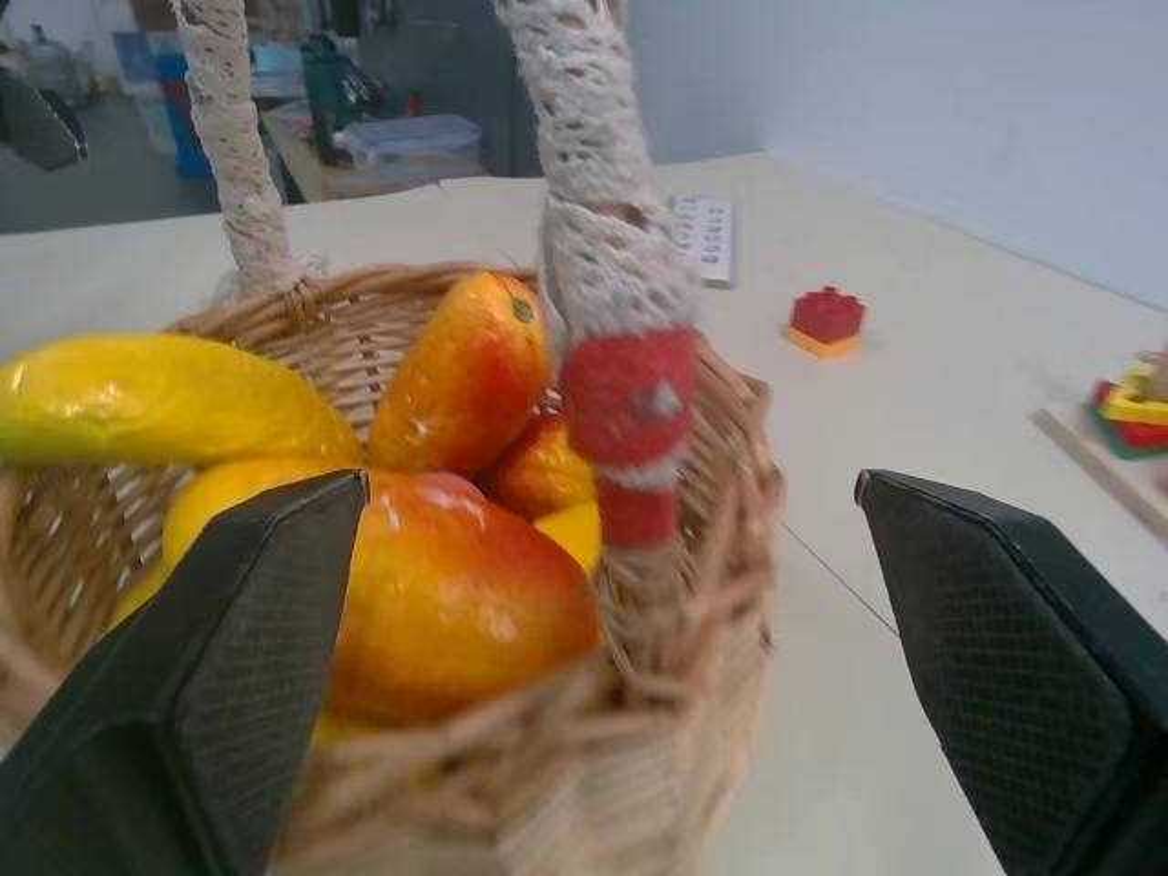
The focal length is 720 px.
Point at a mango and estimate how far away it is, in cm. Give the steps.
Location: (464, 391)
Edge pixels: (411, 350), (524, 424)
Size in pixels = sqrt((524 - 411)^2 + (424 - 350)^2) = 135 px
True size: about 4.3 cm
Distance from the camera = focal length * true size / size in pixels = 720 * 4.3 / 135 = 22.9 cm
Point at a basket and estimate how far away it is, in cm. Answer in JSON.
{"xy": [603, 771], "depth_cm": 12.1}
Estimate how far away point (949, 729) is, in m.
0.078
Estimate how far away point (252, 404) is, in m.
0.201
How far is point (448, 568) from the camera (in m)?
0.166
